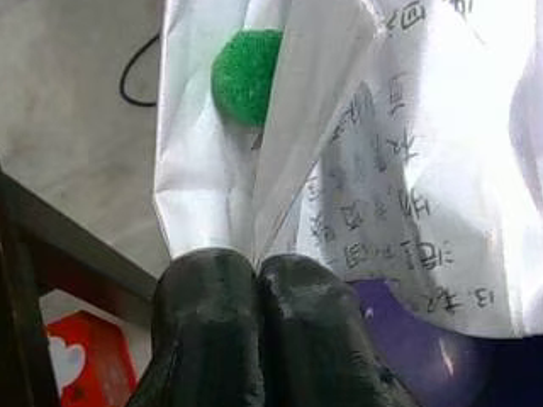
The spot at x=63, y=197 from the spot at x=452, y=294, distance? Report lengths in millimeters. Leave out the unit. 801
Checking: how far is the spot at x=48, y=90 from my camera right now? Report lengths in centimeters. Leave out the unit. 90.3
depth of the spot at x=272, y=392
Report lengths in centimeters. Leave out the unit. 7.2
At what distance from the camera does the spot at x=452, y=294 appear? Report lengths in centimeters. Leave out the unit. 10.4
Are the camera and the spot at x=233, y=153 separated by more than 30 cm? no
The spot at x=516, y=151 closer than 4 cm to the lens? no
